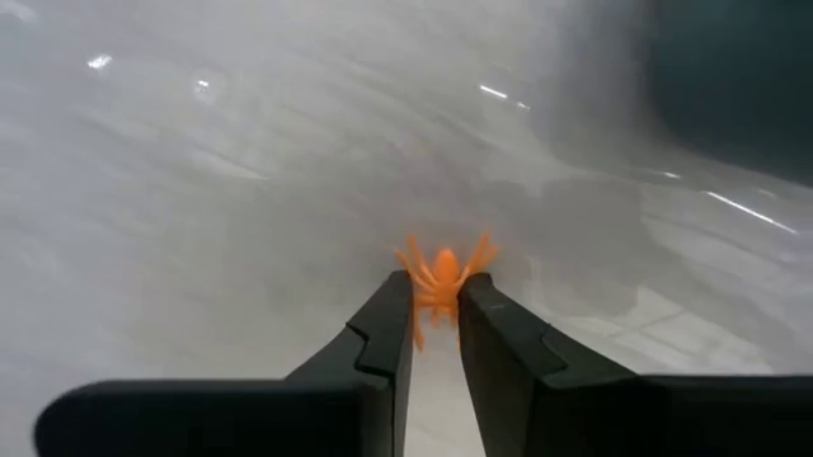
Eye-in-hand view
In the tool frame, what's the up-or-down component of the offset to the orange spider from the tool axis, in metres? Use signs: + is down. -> -0.003
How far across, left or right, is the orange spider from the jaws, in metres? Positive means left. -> 0.001
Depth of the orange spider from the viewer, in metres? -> 0.112
